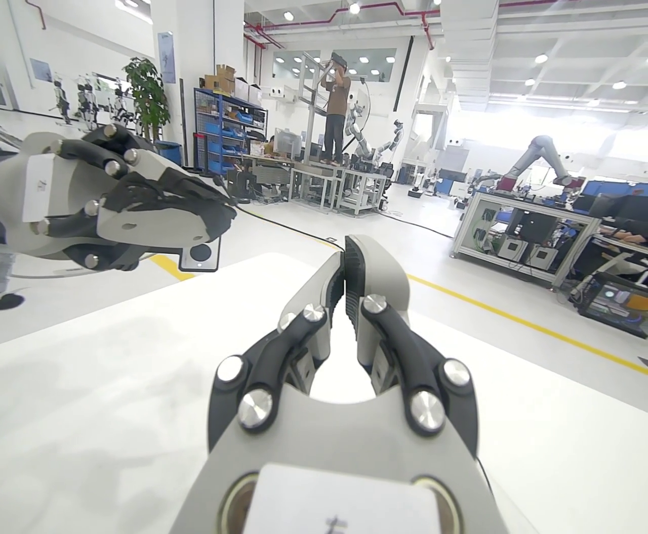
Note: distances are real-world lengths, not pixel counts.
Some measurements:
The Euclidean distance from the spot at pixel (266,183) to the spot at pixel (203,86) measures 2.5 metres.
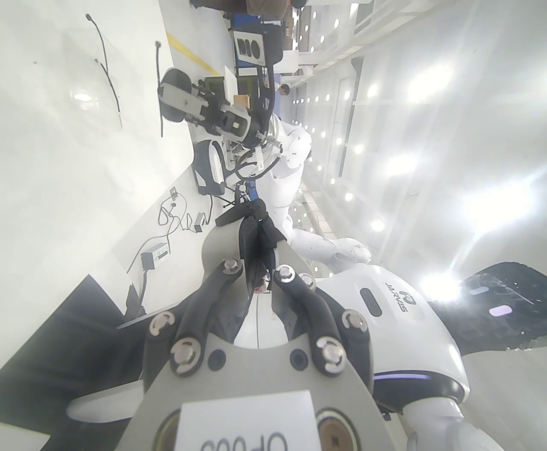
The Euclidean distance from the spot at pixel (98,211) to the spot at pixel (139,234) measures 1.3 metres.
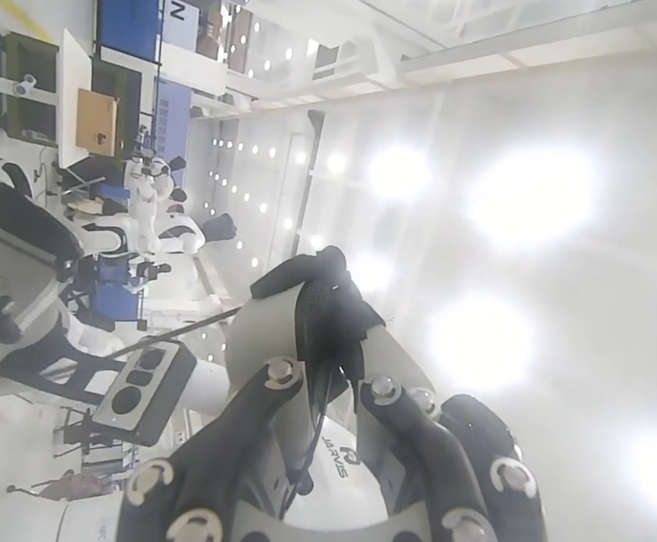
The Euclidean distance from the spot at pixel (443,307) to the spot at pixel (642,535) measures 3.2 metres.
